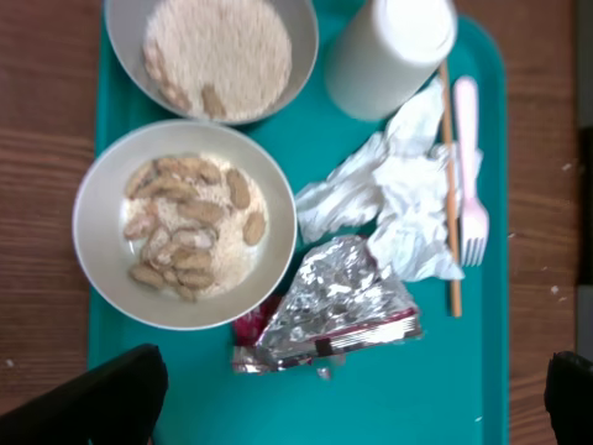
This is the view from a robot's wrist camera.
What vertical correction in the tool frame aligns the tool tip with the small white bowl at 167,137?

Up 0.6 inches

The white plastic fork at 475,221 vs the crinkled foil wrapper at 349,309, closer to tool tip?
A. the crinkled foil wrapper
B. the white plastic fork

A.

how far is the thin wooden stick at 456,302 off the gripper centerline, left or right?
A. left 3.1 inches
B. right 3.1 inches

B.

So is the small white bowl at 167,137 left of the fingers, or right of them?
A. left
B. right

A.

How far is the thin wooden stick at 456,302 from me, looking through this camera?
A. 25.6 inches
B. 12.6 inches
C. 52.0 inches

B.

With 10 inches more along my pointing direction, would I still be short of the small white bowl at 167,137?
A. Yes
B. No

B.

